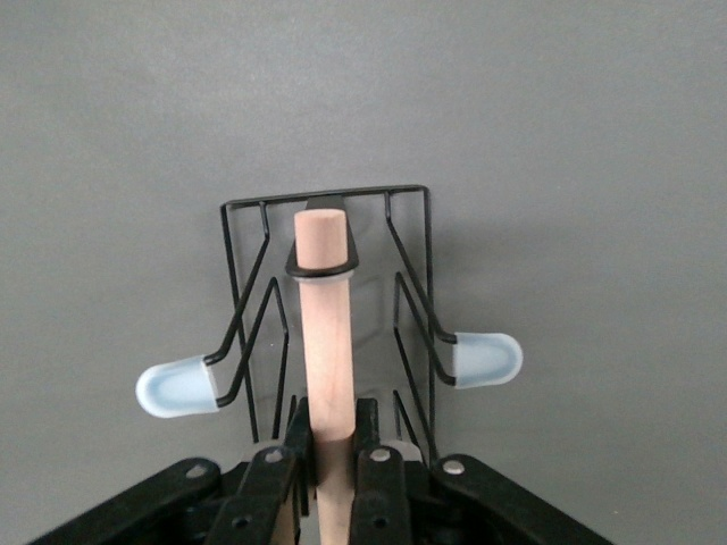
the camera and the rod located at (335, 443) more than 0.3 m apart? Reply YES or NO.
NO.
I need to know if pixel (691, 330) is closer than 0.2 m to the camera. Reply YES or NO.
NO.
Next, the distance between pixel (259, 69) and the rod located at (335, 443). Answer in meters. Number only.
0.229
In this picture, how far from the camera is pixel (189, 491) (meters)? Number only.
0.103
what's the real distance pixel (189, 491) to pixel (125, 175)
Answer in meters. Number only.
0.236
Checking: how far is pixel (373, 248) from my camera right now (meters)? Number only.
0.296
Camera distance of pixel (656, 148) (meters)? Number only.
0.290
